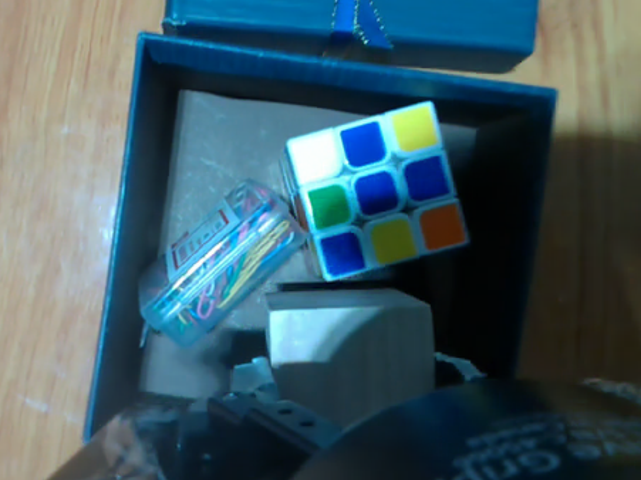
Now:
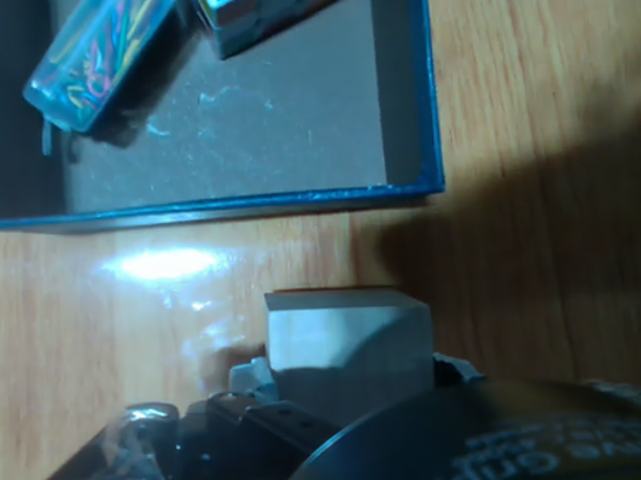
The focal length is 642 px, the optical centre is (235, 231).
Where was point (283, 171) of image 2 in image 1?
hidden
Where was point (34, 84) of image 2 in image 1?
[154, 306]
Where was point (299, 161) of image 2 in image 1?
hidden
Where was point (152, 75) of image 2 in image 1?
hidden
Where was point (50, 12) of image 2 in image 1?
[164, 192]
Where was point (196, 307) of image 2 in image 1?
out of view
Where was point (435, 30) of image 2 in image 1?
hidden
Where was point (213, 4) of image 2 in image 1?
[326, 276]
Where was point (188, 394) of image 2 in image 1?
out of view
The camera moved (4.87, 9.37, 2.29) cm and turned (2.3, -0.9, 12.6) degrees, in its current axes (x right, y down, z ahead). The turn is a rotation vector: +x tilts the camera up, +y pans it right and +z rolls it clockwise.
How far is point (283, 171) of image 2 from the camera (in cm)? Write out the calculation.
Same point in image 1: hidden, so can't triangulate
Depth ≈ 26.9 cm
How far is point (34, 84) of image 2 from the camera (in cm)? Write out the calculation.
Same point in image 1: (154, 306)
Lens distortion: small
Corrected for the turn = (154, 306) rotated by (-2.3, 0.9, -12.6) degrees = (185, 347)
Shift in y = 347 - 84 = 263 px
Pixels from centre = 347 - 231 = 116 px
Depth = (focal length × move down - pixels from centre × move ahead) / shift = (642 × 9.37 - 116 × 2.29) / 263 = (6015.54 - 265.64) / 263 = 5749.9 / 263 = 21.9 cm
